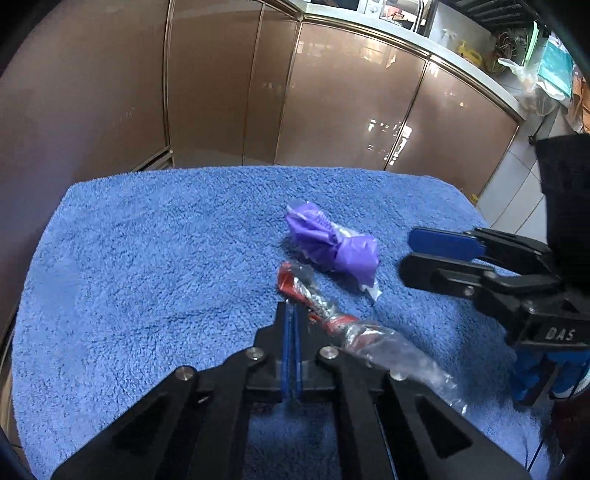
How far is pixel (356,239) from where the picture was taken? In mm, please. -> 133 mm
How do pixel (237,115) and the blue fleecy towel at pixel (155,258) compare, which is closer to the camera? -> the blue fleecy towel at pixel (155,258)
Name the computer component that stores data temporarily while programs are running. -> RAM
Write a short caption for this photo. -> A robotic gripper reaches towards crumpled plastic packaging on a blue towel in a kitchen.
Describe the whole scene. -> A dark gripper hangs over a blue towel that holds a purple crumpled item and a clear and red plastic wrapper. A second gripper arm comes in from the right. Behind them are glossy brown cabinets under a pale countertop, with white tiles and hanging bags at the upper right.
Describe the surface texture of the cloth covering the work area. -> Soft, fluffy pile
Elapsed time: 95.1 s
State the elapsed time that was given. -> 95.1 s
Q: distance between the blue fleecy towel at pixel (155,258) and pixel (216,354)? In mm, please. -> 77 mm
